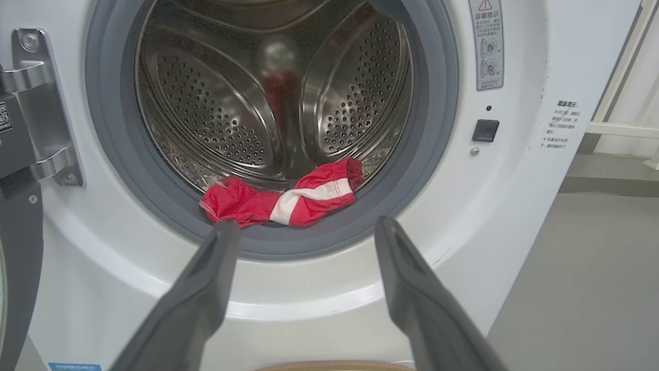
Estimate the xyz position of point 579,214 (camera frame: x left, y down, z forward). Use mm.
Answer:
(-884, 105, 1269)

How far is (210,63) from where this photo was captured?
641mm

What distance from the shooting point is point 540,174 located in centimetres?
37.0

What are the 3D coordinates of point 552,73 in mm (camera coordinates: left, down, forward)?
(-198, -99, 321)

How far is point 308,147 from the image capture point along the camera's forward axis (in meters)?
0.73

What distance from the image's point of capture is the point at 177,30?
0.60 m

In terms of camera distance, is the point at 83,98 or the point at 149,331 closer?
the point at 149,331

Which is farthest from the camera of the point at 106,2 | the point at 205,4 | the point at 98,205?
the point at 205,4

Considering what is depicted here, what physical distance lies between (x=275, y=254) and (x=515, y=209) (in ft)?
0.88

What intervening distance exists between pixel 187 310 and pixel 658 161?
81.61 inches

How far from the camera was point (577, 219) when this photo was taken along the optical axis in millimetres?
1239

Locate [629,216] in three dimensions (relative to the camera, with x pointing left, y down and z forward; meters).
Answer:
(-1.090, 0.112, 1.299)

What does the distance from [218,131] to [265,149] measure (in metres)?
0.10

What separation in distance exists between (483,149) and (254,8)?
0.45m

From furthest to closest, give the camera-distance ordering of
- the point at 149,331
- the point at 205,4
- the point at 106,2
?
the point at 205,4 → the point at 106,2 → the point at 149,331

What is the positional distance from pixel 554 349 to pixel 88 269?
0.85 meters

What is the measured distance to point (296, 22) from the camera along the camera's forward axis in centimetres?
61.1

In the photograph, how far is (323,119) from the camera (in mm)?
707

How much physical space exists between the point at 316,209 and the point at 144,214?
19.4 cm

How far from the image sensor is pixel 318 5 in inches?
23.39

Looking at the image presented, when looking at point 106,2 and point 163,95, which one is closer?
point 106,2

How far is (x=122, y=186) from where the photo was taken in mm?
335

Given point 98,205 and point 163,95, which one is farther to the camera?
point 163,95
